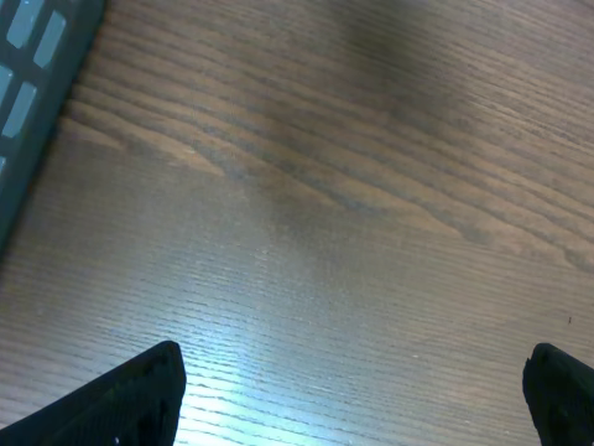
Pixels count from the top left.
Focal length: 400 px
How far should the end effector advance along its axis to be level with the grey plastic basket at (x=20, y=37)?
11.2 cm
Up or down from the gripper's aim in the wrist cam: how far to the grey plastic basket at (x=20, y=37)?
Up: 6.9 cm
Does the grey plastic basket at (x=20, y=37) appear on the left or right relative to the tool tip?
Left
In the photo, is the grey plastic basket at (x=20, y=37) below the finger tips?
No
